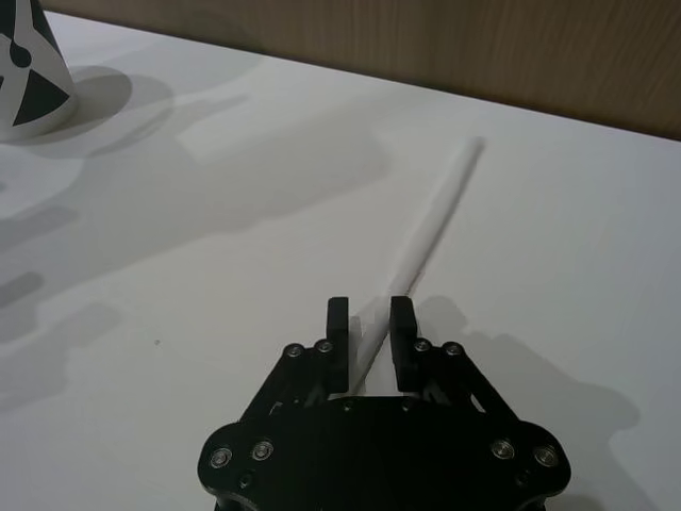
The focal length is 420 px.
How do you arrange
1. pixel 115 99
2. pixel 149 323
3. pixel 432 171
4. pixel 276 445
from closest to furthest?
pixel 276 445 < pixel 149 323 < pixel 432 171 < pixel 115 99

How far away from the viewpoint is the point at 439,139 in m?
0.249

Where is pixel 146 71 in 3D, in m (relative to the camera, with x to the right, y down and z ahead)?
(-0.144, -0.135, 0.305)

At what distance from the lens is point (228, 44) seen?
322mm

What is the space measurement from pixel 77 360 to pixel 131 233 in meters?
0.067

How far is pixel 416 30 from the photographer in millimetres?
257

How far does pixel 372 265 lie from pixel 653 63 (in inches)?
7.34

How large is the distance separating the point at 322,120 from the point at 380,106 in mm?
39

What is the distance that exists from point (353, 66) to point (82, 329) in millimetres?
233

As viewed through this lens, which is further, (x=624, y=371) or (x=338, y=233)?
(x=338, y=233)

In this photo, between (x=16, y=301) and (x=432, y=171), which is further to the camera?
(x=432, y=171)

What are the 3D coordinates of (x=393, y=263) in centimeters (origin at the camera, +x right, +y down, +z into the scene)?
(2.4, 0.4, 19.6)

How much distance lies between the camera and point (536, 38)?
0.233m

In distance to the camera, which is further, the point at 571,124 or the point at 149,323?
the point at 571,124

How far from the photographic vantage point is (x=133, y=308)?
0.182 meters

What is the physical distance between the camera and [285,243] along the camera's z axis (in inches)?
8.03

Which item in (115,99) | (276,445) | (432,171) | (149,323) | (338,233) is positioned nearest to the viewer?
(276,445)

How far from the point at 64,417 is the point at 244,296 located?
3.16 inches

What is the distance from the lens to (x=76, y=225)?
0.213 metres

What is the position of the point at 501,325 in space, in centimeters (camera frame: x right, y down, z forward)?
(6.8, 3.0, 17.8)

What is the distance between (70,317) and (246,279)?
0.076m

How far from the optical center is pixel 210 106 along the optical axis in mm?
274

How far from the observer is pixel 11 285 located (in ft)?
0.623
